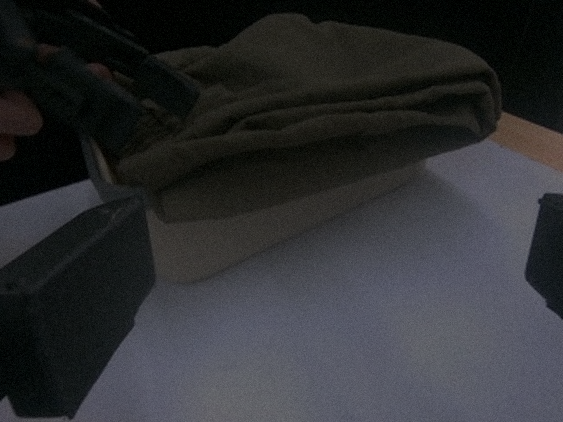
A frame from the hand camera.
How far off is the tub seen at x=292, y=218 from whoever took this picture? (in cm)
About 27.9 cm.
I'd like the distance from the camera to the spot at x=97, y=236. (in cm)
About 7.4 cm.
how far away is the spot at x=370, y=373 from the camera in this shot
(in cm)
About 20.5 cm.
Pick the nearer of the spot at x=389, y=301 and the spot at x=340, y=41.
The spot at x=389, y=301.
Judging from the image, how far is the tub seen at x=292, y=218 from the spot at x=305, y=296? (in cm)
About 5.8 cm.
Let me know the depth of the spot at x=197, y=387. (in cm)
About 21.5 cm.
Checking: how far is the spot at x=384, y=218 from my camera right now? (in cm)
About 30.1 cm.
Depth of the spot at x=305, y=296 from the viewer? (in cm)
About 25.3 cm.
